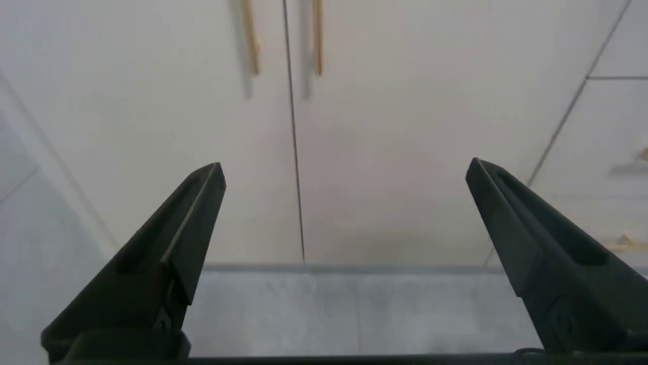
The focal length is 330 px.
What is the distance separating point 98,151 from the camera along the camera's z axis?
513 mm

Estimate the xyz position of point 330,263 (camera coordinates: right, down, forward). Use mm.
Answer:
(14, 176, 753)

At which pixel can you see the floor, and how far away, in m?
(334, 314), 0.791 m

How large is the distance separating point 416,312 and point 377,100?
0.559 m

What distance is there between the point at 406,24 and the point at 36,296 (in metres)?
0.702

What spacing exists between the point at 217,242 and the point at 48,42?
1.418ft

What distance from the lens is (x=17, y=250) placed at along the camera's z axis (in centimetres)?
49.8

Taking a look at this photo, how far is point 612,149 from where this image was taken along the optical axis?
53.2 centimetres

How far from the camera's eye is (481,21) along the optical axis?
0.389 m

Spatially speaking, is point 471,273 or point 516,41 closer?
point 516,41

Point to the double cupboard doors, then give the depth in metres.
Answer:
(406, 121), 0.486 metres

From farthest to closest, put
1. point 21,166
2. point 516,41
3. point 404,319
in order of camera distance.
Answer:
point 404,319, point 21,166, point 516,41

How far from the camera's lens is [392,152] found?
1.732ft

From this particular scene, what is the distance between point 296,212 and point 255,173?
118mm

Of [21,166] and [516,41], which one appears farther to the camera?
[21,166]

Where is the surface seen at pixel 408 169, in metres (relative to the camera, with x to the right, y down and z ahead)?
(0.142, -0.028, 0.552)

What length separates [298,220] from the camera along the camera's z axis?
2.108ft

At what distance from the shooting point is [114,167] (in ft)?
1.759

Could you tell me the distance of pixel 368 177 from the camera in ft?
1.853
